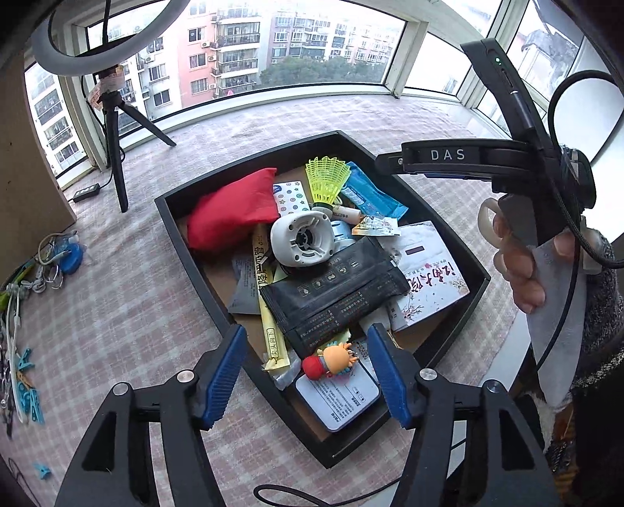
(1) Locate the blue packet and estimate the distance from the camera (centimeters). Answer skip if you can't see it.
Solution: <371, 193>, 33.4 cm
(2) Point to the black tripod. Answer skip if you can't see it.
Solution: <117, 156>
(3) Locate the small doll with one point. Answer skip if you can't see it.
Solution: <332, 361>
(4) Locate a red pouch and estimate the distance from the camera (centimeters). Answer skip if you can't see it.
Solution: <230, 213>, 23.7 cm
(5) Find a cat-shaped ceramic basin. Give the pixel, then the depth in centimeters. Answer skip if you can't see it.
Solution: skip
